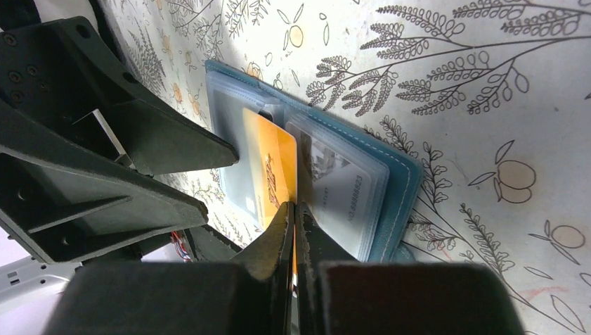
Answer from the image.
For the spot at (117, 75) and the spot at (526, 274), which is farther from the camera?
the spot at (117, 75)

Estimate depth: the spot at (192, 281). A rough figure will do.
32 mm

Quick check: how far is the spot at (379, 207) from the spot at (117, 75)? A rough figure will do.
163 mm

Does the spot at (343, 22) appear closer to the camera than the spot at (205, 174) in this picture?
yep

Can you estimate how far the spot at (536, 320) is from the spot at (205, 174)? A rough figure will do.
270 mm

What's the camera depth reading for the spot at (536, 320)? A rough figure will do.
95 mm

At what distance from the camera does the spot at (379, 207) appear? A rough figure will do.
120 mm

